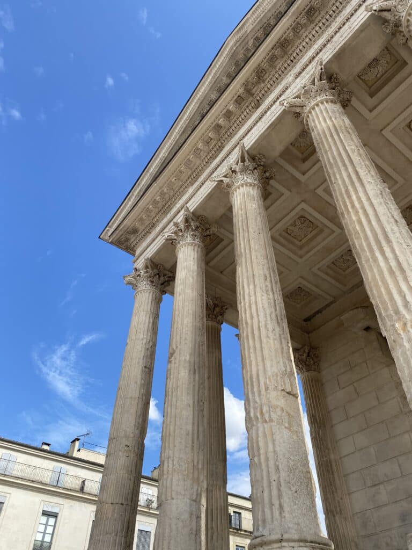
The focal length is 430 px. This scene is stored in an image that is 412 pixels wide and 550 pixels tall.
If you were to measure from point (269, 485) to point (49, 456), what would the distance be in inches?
896

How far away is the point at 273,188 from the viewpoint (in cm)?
1301

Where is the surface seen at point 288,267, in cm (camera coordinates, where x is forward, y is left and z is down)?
(1562, -299, -26)

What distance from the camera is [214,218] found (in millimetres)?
12664

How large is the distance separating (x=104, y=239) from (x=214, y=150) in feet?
17.9

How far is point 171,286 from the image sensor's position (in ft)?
48.2

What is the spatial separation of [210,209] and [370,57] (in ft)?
17.8

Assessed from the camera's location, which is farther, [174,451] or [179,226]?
[179,226]

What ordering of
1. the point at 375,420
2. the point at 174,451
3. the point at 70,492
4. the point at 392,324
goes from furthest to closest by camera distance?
the point at 70,492 → the point at 375,420 → the point at 174,451 → the point at 392,324

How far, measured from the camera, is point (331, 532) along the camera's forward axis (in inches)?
492

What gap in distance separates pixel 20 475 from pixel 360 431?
721 inches

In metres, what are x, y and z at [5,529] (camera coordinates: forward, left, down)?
(21.11, 9.86, 12.47)

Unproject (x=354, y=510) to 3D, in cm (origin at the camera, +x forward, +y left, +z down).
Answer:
(1279, -441, 700)

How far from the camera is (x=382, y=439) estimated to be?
517 inches

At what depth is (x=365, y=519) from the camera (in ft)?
40.7

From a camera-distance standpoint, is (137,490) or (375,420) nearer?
(137,490)

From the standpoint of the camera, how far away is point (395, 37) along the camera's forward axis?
9359 millimetres

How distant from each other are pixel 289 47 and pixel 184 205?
497 centimetres

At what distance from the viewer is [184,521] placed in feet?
24.5

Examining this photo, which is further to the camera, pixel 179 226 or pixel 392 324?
pixel 179 226

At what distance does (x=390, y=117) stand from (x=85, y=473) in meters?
24.6

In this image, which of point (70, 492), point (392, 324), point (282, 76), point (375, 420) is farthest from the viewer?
point (70, 492)

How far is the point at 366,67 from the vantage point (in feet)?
34.5
